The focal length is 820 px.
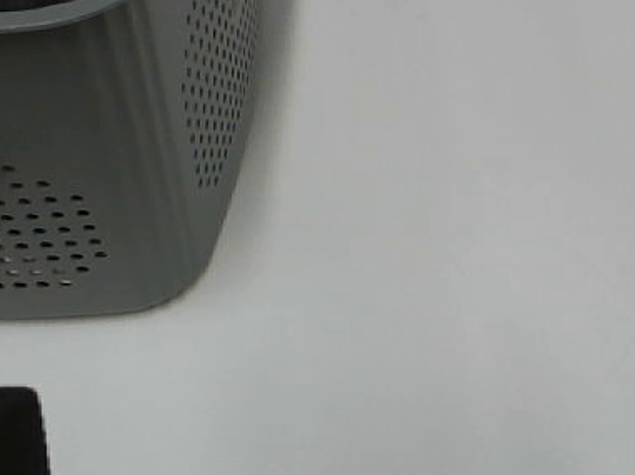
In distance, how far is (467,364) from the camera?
411mm

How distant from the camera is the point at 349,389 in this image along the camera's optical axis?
0.405 meters

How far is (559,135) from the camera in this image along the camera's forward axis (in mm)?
510

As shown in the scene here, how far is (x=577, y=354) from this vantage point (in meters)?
0.412

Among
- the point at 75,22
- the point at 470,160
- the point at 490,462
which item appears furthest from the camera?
the point at 470,160

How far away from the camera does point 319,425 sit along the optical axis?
0.393 m

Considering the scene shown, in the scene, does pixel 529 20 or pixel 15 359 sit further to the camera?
pixel 529 20

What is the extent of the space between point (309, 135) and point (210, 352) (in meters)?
0.162

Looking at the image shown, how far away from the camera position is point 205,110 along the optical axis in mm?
406

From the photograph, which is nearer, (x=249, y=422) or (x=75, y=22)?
(x=75, y=22)

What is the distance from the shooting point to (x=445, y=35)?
1.880ft

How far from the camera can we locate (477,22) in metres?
0.582

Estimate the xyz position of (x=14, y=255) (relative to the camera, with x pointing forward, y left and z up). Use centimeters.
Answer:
(38.3, 13.6, -0.8)

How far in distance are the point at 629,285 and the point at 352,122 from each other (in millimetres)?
196

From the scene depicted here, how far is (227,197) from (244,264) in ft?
0.141

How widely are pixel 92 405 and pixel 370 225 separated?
0.175m

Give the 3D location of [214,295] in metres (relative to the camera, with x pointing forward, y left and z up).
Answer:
(0.442, 0.055, -0.031)

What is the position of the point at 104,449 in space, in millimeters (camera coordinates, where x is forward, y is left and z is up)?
(391, 98, -98)

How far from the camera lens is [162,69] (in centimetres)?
33.2

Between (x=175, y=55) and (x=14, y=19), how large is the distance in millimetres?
82

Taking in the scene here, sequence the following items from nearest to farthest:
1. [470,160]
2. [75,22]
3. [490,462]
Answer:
1. [75,22]
2. [490,462]
3. [470,160]

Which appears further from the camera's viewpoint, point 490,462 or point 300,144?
point 300,144

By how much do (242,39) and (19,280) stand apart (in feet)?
0.583
